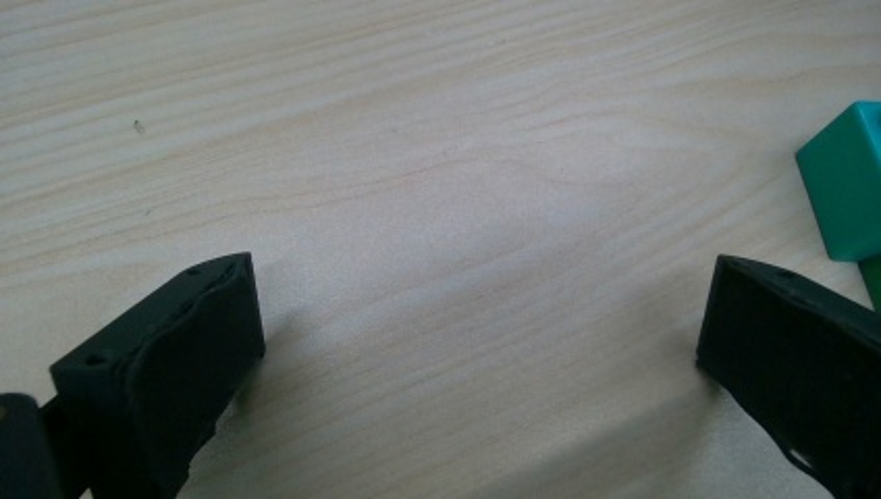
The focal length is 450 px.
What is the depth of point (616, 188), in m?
0.11
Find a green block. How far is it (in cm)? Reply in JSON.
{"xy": [840, 159], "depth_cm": 10.4}
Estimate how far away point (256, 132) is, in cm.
12.3
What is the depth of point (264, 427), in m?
0.09
